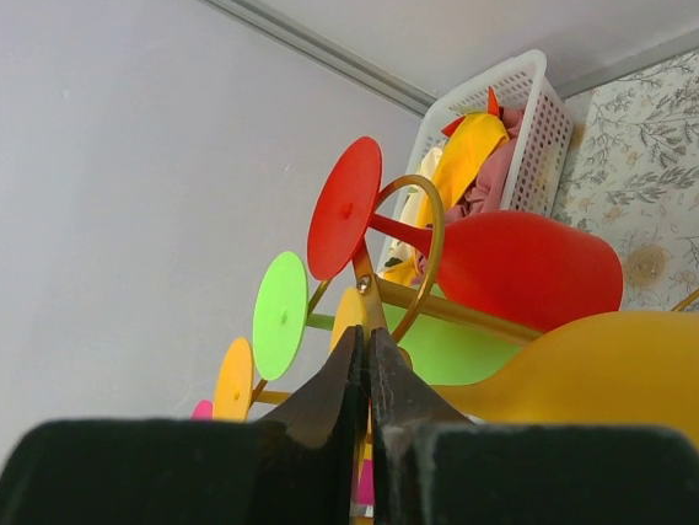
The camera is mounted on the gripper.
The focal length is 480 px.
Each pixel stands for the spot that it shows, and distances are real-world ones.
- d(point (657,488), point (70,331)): 73.6 cm
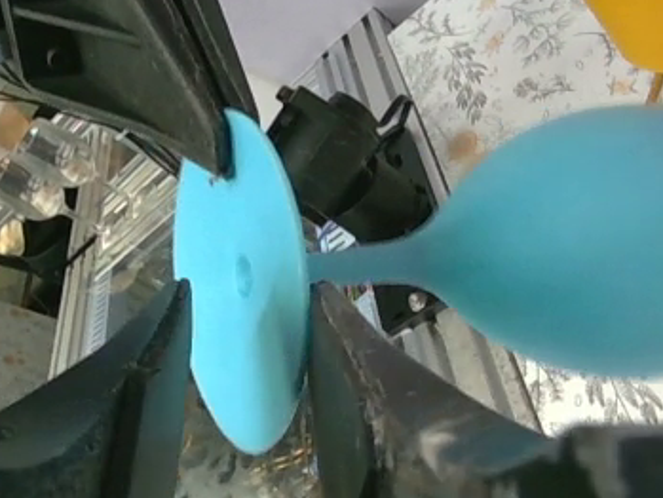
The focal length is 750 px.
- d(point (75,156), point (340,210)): 51.2 cm
